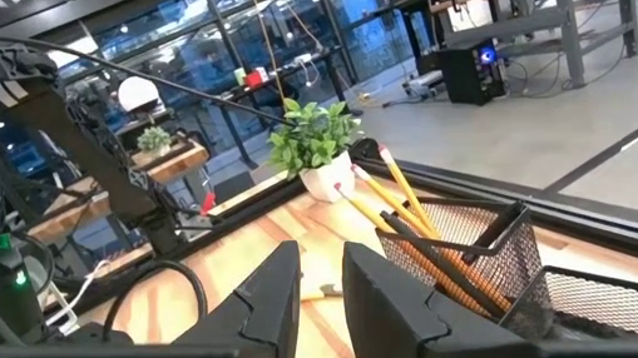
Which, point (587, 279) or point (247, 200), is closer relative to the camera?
point (587, 279)

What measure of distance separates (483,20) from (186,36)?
294.6cm

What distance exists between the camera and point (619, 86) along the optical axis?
2692 mm

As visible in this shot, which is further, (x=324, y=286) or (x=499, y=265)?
(x=324, y=286)

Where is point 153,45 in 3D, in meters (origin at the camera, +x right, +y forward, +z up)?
(-1.783, 4.296, 1.435)

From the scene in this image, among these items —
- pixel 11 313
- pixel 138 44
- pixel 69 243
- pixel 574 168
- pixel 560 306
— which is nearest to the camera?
pixel 11 313

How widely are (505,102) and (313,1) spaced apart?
2484 mm

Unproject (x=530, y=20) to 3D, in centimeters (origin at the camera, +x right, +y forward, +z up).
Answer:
(149.8, 303.5, 112.5)

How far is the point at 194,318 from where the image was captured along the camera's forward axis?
1.654 feet

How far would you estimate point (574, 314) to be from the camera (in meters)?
0.310

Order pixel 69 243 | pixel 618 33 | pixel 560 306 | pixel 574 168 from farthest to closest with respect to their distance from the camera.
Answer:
pixel 618 33 > pixel 574 168 > pixel 69 243 > pixel 560 306

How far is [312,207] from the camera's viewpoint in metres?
0.685

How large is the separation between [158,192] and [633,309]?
604 millimetres

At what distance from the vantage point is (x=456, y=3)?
3423 millimetres

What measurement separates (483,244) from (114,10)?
188.40 inches

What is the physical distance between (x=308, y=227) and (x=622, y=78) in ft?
9.892

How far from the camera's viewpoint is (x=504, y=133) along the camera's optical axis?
8.934 feet

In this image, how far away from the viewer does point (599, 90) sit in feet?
9.023

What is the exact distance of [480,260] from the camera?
0.283 m

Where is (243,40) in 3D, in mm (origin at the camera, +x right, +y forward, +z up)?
(-841, 4518, 1533)

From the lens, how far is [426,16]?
406.8 cm

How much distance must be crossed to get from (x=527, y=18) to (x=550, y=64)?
1.626 feet

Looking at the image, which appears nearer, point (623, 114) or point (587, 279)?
point (587, 279)
